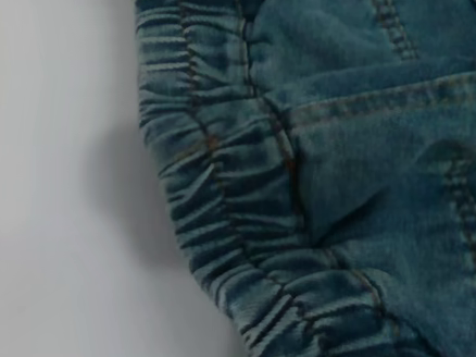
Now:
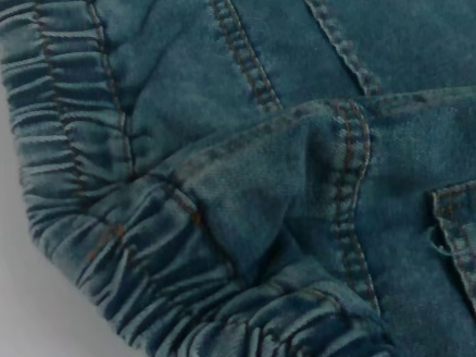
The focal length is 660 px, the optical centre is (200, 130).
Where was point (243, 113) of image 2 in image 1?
[366, 35]
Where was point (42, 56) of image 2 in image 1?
out of view
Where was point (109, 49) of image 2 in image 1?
out of view
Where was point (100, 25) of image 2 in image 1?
out of view
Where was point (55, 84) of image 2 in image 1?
out of view
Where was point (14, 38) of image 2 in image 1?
out of view
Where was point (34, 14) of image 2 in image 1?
out of view
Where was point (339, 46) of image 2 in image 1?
out of view
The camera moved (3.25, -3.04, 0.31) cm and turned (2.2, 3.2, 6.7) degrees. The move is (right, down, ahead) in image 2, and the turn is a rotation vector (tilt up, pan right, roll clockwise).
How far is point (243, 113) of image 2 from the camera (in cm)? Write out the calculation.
Same point in image 1: (366, 35)
Lens distortion: small
Corrected for the turn = (366, 35) rotated by (-2.2, -3.2, -6.7) degrees = (316, 45)
Parallax in x = 316 - 243 = 73 px
Pixels from centre = 316 - 200 = 116 px
Depth = (focal length * move right - pixels from centre * move ahead) / parallax = (660 * 3.25 - 116 * 0.31) / 73 = (2145 - 35.96) / 73 = 2109.04 / 73 = 28.9 cm
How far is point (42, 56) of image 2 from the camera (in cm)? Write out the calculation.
Same point in image 1: out of view, so can't triangulate
Depth ~ 29.5 cm
